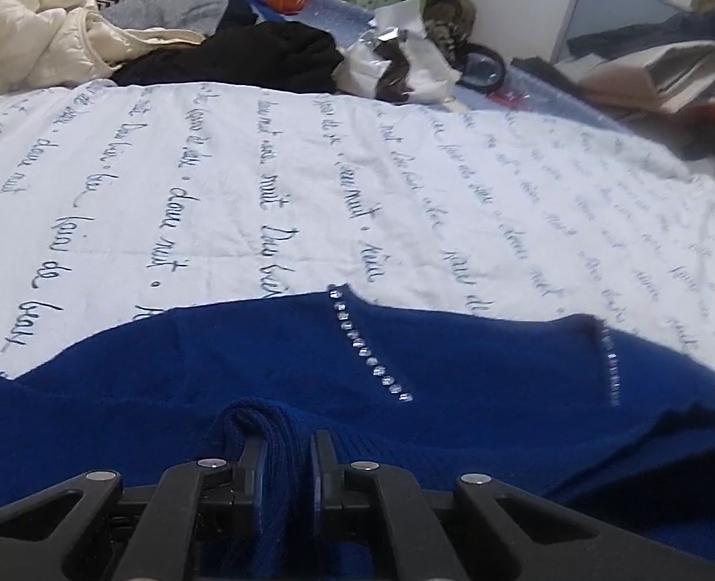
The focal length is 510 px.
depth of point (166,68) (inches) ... 20.9
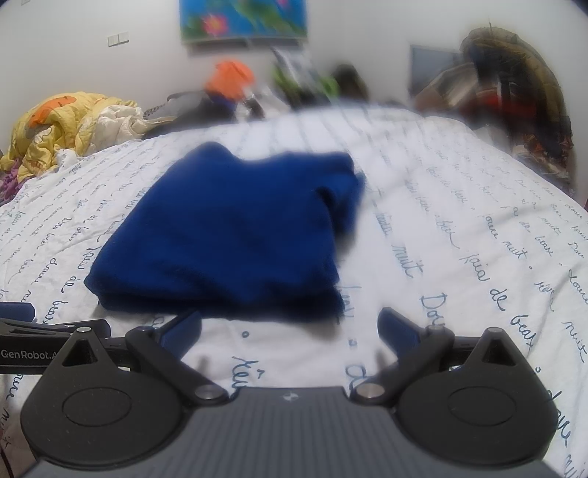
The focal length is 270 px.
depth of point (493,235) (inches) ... 9.5
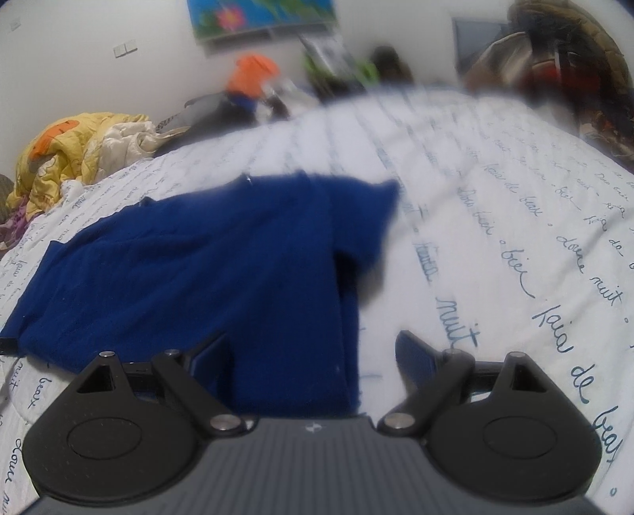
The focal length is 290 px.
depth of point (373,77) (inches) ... 80.6
